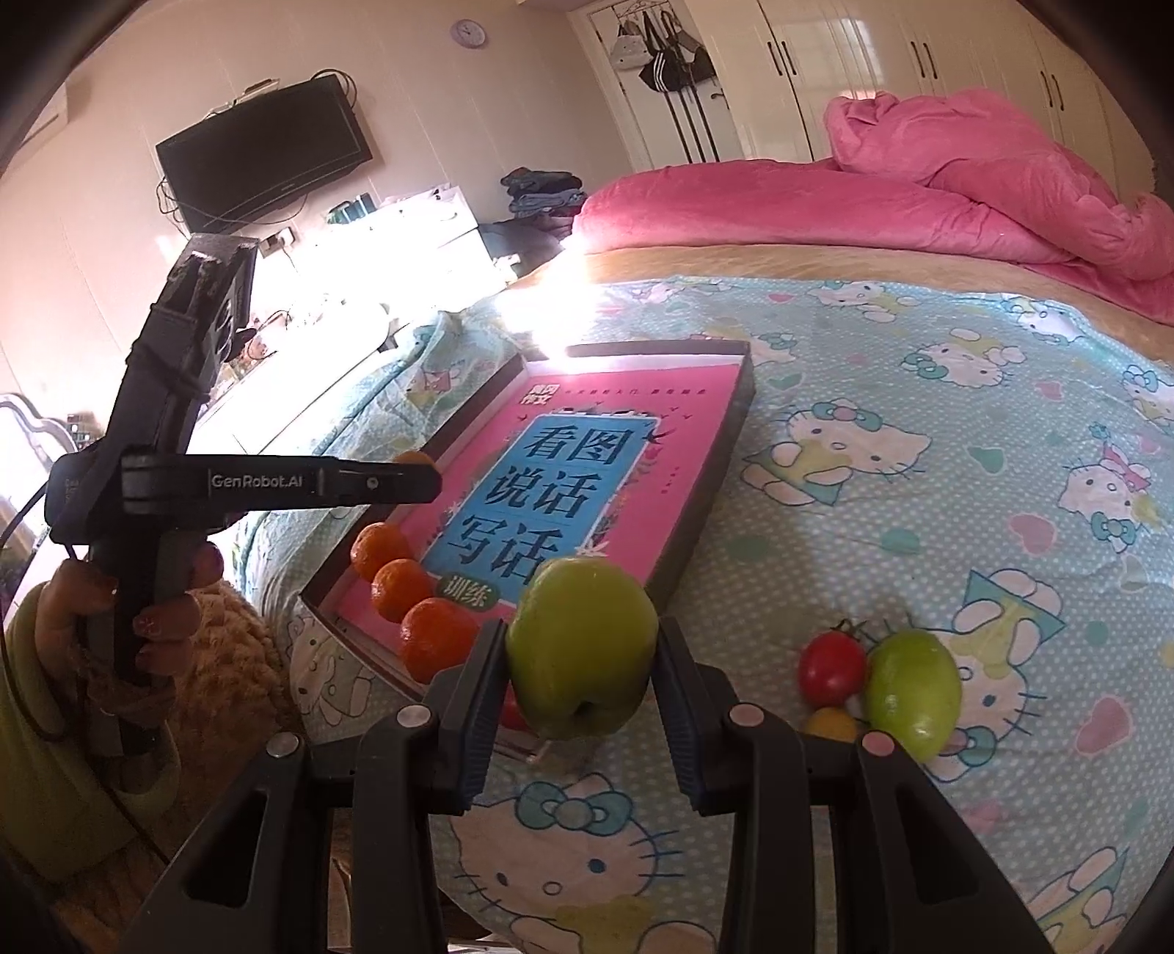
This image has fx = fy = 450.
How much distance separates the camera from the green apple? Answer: The camera is 0.099 m from the green apple.
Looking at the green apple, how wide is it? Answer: 0.036 m wide.
